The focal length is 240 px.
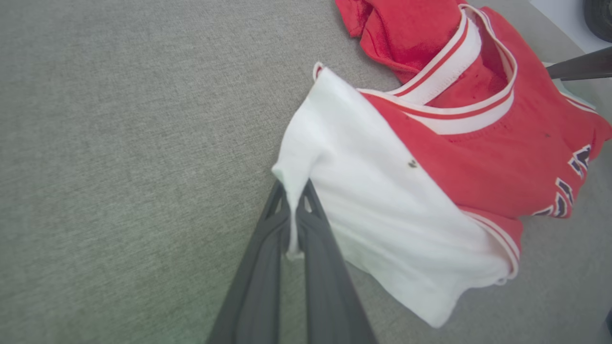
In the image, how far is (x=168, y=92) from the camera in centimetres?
15.1

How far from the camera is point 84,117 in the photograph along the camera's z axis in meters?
0.134

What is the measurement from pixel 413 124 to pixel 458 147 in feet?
0.104

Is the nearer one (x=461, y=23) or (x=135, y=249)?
(x=135, y=249)

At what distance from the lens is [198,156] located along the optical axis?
137 millimetres

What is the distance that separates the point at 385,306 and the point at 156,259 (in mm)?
124

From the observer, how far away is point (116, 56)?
6.18 inches

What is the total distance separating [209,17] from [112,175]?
5.76 inches

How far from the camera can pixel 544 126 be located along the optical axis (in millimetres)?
168

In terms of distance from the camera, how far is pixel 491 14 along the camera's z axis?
0.196 meters

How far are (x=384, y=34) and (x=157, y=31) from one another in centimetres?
17.6

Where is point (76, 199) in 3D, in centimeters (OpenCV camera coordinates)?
(-11.6, 1.8, 11.6)

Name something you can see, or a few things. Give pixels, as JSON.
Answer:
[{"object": "white sleeve", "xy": [364, 205]}]

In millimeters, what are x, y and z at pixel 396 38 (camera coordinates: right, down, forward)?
(72, -99, 180)

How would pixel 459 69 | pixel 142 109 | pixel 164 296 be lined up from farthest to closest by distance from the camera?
pixel 459 69
pixel 142 109
pixel 164 296

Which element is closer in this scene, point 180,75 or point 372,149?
point 372,149

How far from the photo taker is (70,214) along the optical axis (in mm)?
113

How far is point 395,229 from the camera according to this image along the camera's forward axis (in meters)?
0.110
